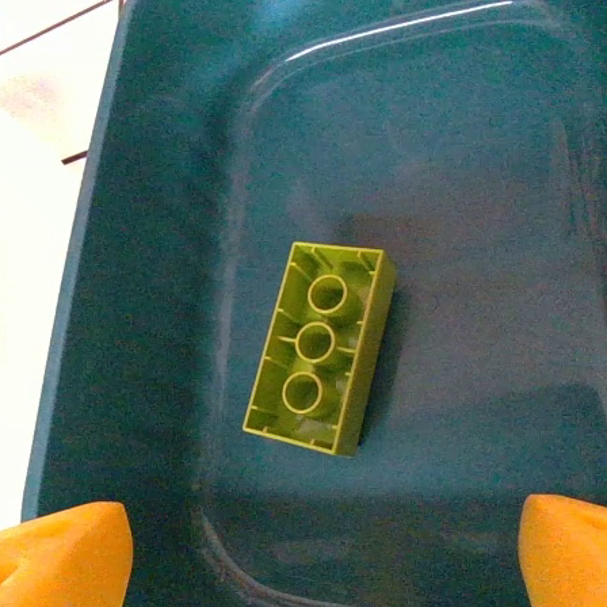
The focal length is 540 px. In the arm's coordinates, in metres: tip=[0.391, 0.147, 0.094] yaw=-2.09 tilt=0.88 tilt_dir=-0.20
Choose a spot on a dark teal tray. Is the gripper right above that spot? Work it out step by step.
Dark teal tray: at (136, 203)
Where the gripper would land: (412, 527)
Error right in the picture ≈ -0.073 m
Error up in the picture ≈ 0.101 m
Picture right, in the arm's axes = (cos(yaw), sin(yaw)) = (cos(-2.09), sin(-2.09)) = (-0.496, -0.868)
Picture up, in the arm's axes = (-sin(yaw), cos(yaw)) = (0.868, -0.496)
Move = error right × picture right + error up × picture up = -0.073 × (-0.496, -0.868) + 0.101 × (0.868, -0.496) = (0.124, 0.013) m
Goal = tip + move = (0.391, 0.147) + (0.124, 0.013) = (0.515, 0.160) m
Distance to move = √(0.124² + 0.013²) = 0.125 m
Lined up (within 0.02 m)? 0.125 ≥ 0.02, so no
